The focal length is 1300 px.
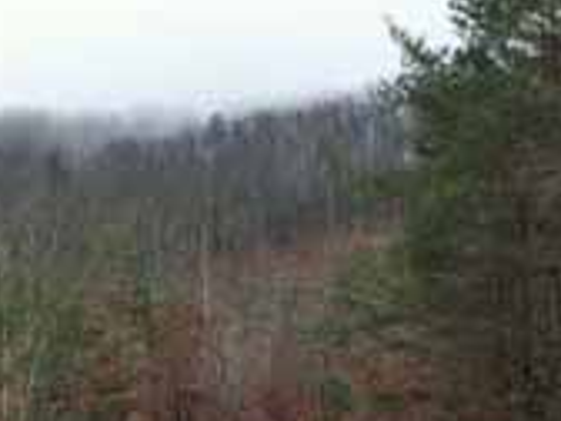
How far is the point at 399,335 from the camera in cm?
3319

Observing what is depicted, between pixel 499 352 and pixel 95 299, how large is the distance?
77.0 feet

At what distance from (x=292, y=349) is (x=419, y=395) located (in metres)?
37.9

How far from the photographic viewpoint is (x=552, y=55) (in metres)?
25.6

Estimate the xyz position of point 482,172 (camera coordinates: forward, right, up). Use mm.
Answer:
(26612, 3872, 709)

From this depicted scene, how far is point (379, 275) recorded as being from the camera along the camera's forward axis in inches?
2183

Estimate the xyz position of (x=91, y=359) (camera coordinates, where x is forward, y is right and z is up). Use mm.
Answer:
(45914, -6730, -5299)

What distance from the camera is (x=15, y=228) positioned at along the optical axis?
46077 mm

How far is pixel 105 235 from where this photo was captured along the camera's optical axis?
47.7 meters

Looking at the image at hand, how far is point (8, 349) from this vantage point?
41690 millimetres

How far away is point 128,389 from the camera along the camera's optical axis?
154ft

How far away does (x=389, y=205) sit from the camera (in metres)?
32.0

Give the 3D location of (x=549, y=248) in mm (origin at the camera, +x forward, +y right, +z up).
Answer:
(25197, 4888, -757)

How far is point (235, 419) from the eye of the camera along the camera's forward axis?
48.9 m
